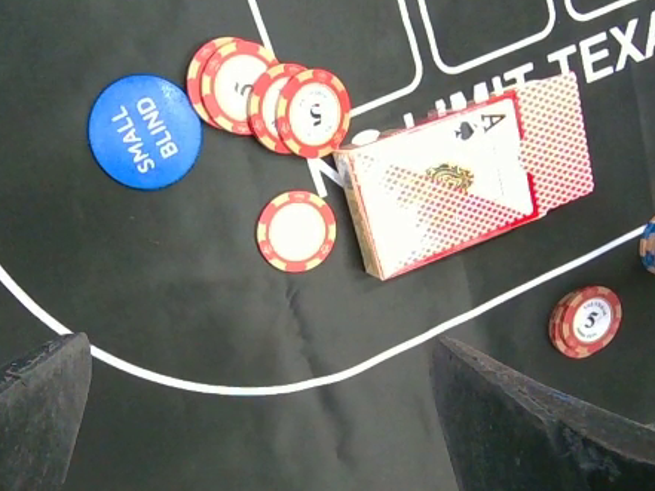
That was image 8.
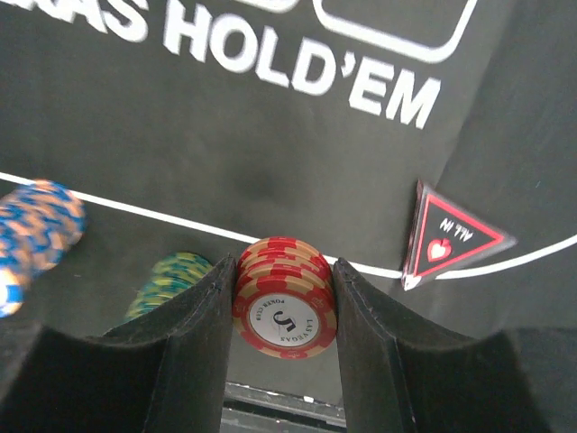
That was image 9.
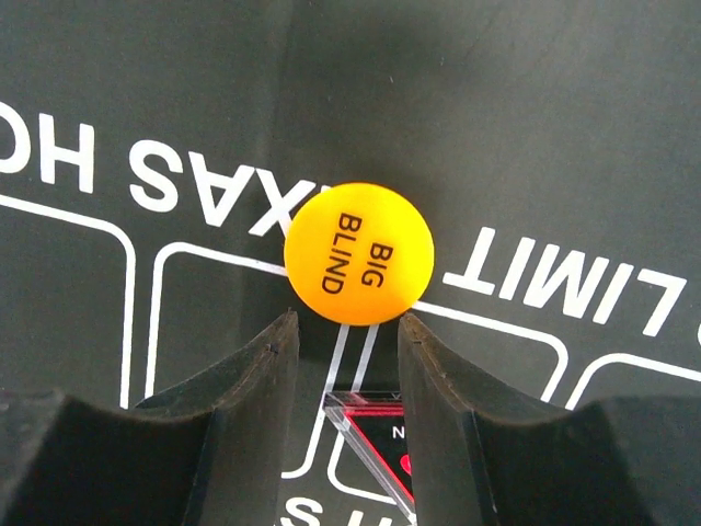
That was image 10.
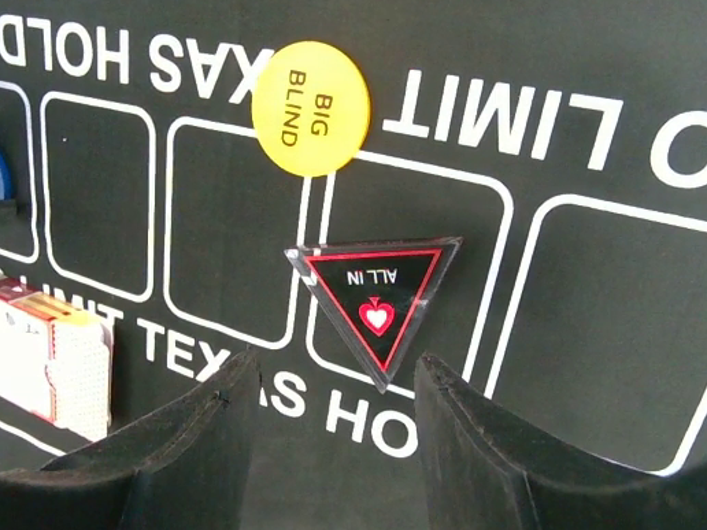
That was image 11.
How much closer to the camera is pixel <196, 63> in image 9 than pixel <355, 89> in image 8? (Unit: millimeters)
109 mm

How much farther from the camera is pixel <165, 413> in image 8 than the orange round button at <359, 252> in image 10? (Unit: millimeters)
141 mm

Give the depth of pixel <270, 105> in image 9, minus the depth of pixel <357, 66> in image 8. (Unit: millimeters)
-100 mm

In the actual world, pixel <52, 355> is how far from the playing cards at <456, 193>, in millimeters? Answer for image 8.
214 mm

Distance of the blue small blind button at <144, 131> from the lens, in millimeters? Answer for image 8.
251 mm

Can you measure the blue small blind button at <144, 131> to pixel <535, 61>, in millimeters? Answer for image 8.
203 mm

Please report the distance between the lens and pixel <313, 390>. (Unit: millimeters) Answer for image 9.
283 mm

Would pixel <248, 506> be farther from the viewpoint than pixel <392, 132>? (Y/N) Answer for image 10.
N

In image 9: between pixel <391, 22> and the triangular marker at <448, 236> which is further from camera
the triangular marker at <448, 236>

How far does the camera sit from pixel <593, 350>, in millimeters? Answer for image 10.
150 mm

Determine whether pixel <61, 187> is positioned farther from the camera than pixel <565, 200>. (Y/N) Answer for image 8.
N

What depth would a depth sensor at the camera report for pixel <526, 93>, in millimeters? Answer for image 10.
123 mm

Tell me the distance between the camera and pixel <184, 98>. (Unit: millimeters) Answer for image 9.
184 mm

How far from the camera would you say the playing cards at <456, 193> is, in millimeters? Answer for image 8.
290 mm

